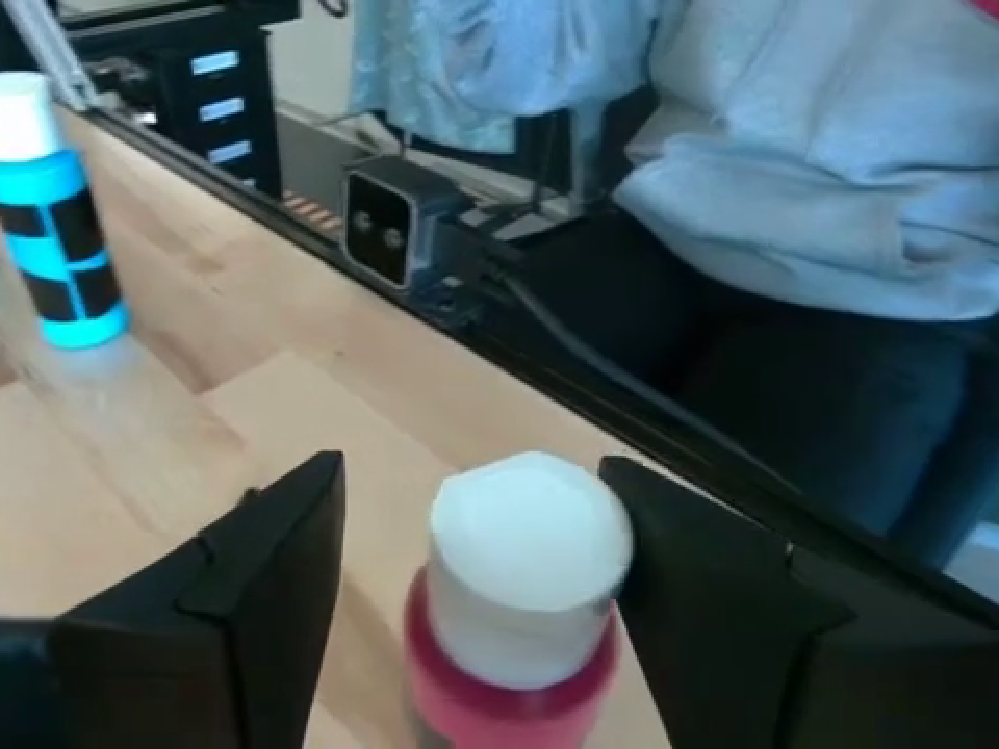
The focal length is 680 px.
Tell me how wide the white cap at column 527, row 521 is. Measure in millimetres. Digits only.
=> 23
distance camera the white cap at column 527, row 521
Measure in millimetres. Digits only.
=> 88
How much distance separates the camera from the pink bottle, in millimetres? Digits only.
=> 86
